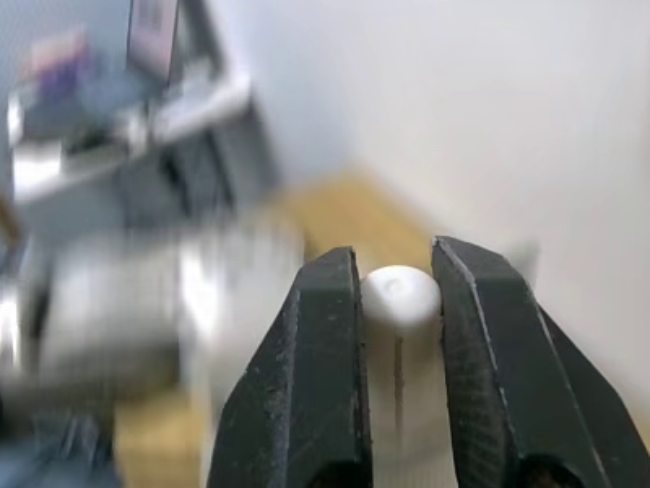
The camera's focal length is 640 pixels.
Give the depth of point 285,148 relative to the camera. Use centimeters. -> 89.5 cm
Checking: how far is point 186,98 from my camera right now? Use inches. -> 39.6 in
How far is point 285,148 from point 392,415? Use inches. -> 32.0 in
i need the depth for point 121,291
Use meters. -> 0.241 m
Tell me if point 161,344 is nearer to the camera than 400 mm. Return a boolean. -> true
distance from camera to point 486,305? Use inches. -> 3.0 in
